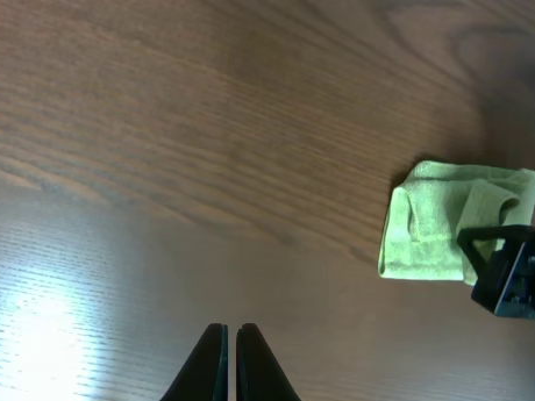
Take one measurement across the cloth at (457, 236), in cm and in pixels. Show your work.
Actual size ≈ 12.5 cm
Edges: (454, 279), (463, 166)
Apparent size = √((463 − 454)² + (279 − 166)²) = 113 px
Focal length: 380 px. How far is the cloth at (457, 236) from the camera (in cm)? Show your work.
Depth = focal length × actual size ÷ apparent size = 380 × 12.5 ÷ 113 = 42.0 cm
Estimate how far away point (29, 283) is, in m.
0.324
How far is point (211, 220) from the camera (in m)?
0.355
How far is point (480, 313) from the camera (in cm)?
44.5
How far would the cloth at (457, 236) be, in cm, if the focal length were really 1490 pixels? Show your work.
Depth = focal length × actual size ÷ apparent size = 1490 × 12.5 ÷ 113 = 164.8 cm
